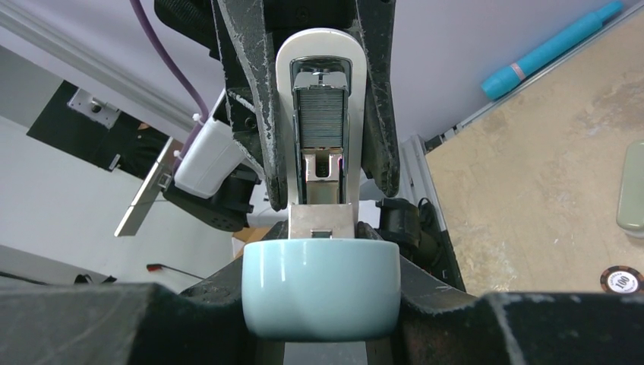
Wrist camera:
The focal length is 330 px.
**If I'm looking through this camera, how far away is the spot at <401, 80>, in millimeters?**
The camera is 656 mm from the spot at <401, 80>.

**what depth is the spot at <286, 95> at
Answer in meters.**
0.106 m from the camera.

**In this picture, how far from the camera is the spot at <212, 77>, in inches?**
It's 24.6 in away.

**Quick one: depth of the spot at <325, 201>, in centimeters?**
I'd say 11.0 cm.

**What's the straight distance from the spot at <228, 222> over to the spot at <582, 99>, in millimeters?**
It comes to 570 mm.

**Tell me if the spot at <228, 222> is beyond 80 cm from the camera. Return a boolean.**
false

